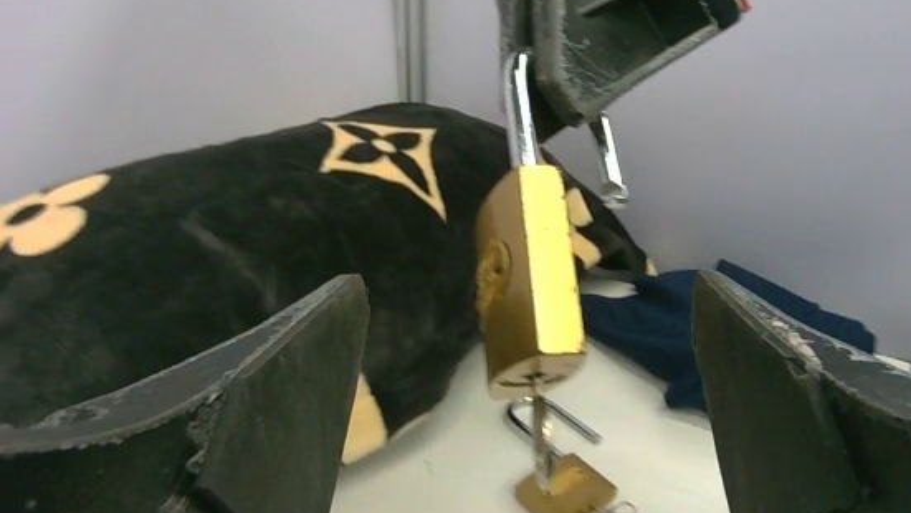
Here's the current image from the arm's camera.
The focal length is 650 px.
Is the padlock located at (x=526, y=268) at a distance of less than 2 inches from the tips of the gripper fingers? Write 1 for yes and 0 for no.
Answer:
1
